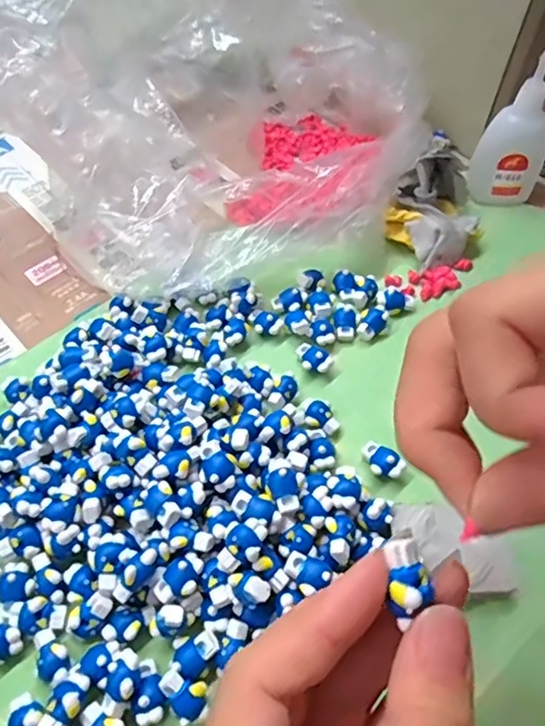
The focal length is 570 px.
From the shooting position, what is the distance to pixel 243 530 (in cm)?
23.4

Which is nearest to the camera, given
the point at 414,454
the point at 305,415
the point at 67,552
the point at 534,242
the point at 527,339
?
the point at 527,339

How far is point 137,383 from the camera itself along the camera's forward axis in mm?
301

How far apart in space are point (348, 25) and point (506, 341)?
332 mm

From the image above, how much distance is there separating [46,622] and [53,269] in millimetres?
213

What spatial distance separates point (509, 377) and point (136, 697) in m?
0.187

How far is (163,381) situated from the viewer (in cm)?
29.7

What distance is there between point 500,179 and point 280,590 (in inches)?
11.78

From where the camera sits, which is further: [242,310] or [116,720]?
[242,310]

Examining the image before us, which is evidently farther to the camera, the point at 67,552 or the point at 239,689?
the point at 67,552

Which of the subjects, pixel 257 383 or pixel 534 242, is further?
pixel 534 242

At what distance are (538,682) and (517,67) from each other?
351 mm

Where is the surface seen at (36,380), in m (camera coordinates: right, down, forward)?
(-0.121, 0.009, 0.293)

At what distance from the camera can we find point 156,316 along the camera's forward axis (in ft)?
1.056

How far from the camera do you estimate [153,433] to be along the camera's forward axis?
10.64 inches

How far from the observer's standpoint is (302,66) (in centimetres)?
42.2

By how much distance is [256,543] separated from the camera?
0.233m

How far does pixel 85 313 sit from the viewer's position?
0.336 meters

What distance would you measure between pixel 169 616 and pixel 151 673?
0.024 m

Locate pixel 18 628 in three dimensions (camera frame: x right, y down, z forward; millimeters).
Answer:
(-103, 108, 234)

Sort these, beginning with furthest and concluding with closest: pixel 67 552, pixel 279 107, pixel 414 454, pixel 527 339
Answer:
pixel 279 107
pixel 67 552
pixel 414 454
pixel 527 339

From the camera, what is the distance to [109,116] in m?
0.393

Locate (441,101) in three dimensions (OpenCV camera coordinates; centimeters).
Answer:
(12.3, -19.1, 41.2)
